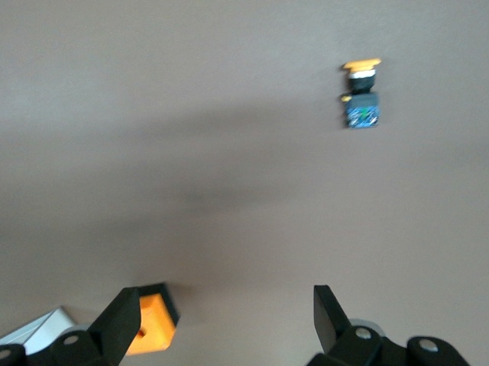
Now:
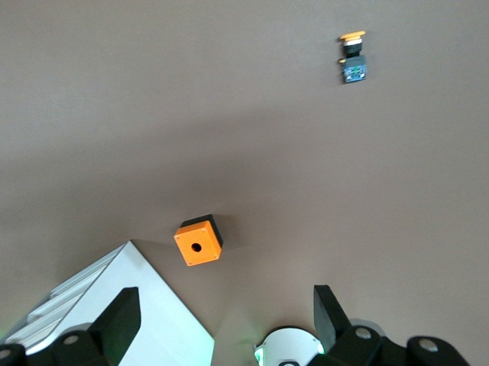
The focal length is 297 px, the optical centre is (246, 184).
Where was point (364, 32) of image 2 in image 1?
[378, 60]
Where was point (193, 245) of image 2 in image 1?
hidden
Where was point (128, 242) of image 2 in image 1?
[58, 309]
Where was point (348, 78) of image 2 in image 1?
[353, 122]
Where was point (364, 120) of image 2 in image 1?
[371, 177]
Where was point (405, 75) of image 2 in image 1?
[431, 121]
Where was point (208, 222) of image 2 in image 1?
[158, 296]
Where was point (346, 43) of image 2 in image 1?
[353, 74]
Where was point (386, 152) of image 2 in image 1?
[398, 221]
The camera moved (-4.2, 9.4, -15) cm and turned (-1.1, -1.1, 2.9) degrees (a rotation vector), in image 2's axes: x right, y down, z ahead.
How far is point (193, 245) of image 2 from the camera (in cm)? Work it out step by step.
Same point in image 1: hidden, so can't triangulate
Depth by eye ≈ 61.1 cm
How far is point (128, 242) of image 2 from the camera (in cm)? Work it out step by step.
Same point in image 1: (58, 309)
Lens distortion: small
Corrected for the turn = (58, 309) rotated by (1.1, 1.1, -2.9) degrees = (74, 310)
Parallax in y = 310 - 242 = 68 px
Pixels from centre = 310 - 184 = 126 px
Depth = (focal length · move down - pixels from centre · move ahead) / parallax = (297 · 9.4 - 126 · (-15)) / 68 = (2791.8 - (-1890)) / 68 = 4681.8 / 68 = 68.9 cm
